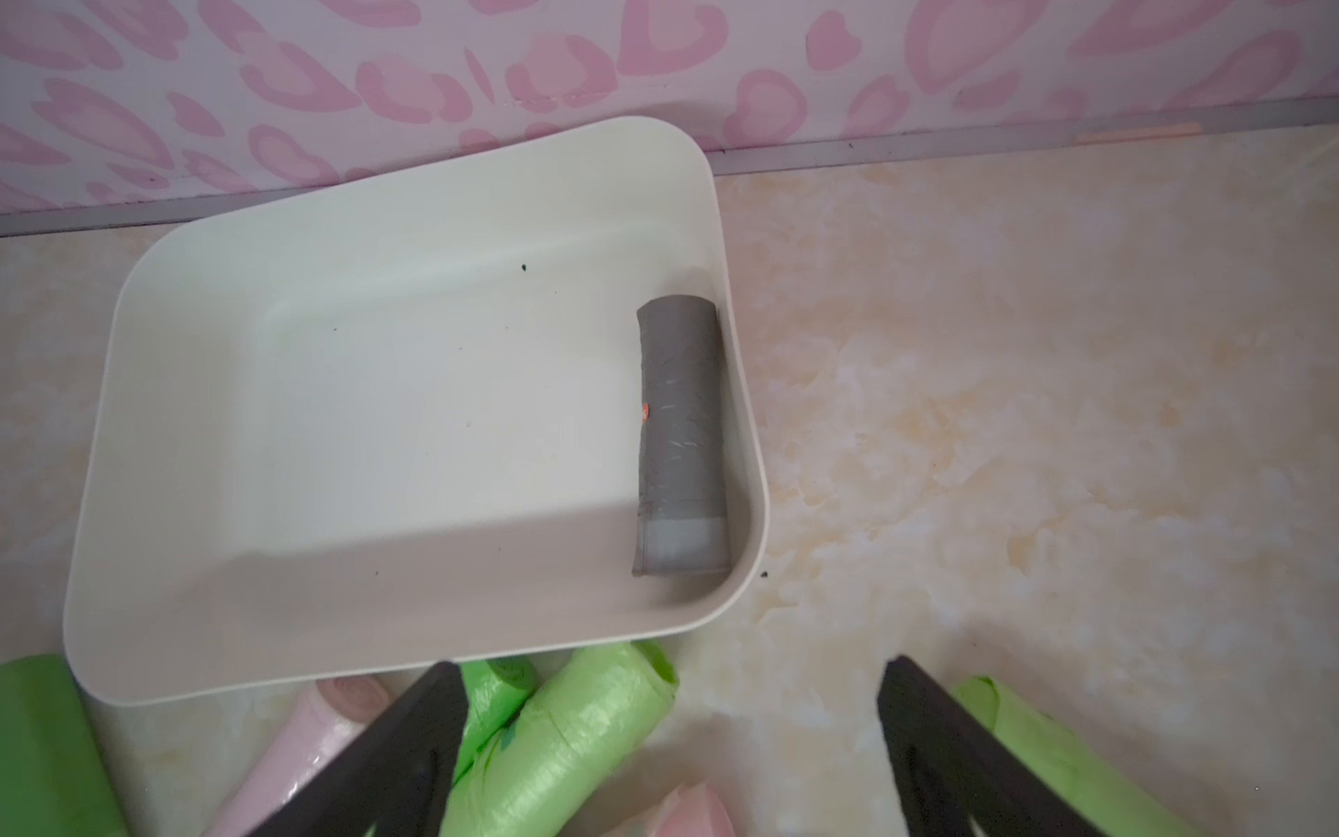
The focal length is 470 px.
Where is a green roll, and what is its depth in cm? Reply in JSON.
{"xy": [593, 713], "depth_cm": 22.4}
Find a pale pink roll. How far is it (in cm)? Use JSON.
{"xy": [337, 707], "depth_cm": 25.0}
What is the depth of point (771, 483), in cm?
28.5
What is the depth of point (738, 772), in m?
0.253
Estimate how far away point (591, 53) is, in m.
0.295
